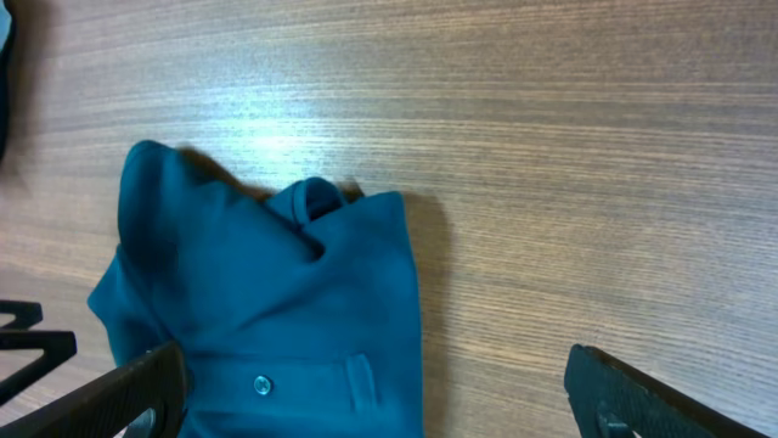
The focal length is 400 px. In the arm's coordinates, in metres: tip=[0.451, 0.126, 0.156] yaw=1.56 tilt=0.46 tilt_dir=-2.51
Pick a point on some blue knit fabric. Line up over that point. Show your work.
Blue knit fabric: pixel (271, 281)
Where the gripper would land: (459, 256)
Error right in the picture ≈ -0.105 m
Error up in the picture ≈ -0.012 m
Picture right, in the arm's axes = (cos(yaw), sin(yaw)) = (cos(1.56), sin(1.56)) = (0.011, 1.000)
Picture up, in the arm's axes = (-sin(yaw), cos(yaw)) = (-1.000, 0.011)
Move = error right × picture right + error up × picture up = -0.105 × (0.011, 1.000) + (-0.012) × (-1.000, 0.011) = (0.011, -0.105) m
New position = tip + move = (0.451, 0.126) + (0.011, -0.105) = (0.462, 0.021) m
Distance to move = √(0.011² + (-0.105)²) = 0.106 m
Lined up before the move (within 0.02 m)? 0.106 ≥ 0.02, so no
